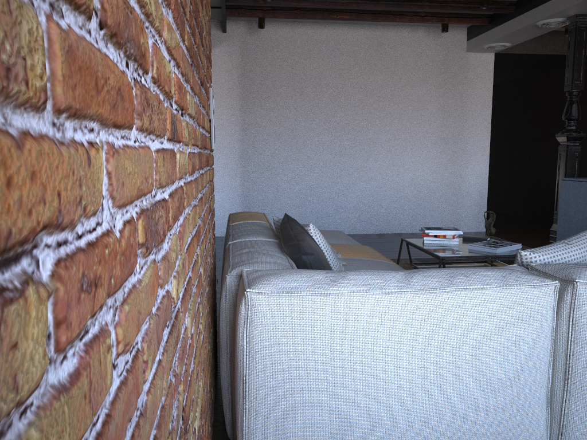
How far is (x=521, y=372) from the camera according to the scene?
1617mm

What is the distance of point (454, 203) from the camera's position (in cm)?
700

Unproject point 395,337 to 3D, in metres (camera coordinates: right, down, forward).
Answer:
(0.31, 0.35, 1.55)

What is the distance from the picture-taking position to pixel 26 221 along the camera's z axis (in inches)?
8.8

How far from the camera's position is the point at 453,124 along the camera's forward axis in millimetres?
6856

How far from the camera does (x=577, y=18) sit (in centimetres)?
488

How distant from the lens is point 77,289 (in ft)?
0.97

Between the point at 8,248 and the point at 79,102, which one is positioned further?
the point at 79,102

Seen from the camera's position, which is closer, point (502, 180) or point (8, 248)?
point (8, 248)

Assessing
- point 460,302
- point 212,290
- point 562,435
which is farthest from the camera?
point 212,290

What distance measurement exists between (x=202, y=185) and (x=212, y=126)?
2.34 feet

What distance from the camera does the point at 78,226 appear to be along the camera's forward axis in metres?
0.32

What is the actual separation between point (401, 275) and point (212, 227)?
99 centimetres

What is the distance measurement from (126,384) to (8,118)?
277mm

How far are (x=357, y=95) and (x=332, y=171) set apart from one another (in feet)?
3.42

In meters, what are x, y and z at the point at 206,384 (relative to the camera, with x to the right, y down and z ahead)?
(-0.27, 0.51, 1.60)

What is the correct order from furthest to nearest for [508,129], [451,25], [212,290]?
[508,129], [451,25], [212,290]

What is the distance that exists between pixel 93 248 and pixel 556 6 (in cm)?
566

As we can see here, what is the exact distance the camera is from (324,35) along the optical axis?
6.50 meters

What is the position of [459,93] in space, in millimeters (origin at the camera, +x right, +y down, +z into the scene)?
(2223, -1745, 6808)

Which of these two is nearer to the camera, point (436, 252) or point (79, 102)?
point (79, 102)

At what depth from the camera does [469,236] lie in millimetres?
3874

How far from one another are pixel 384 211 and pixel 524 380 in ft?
17.5
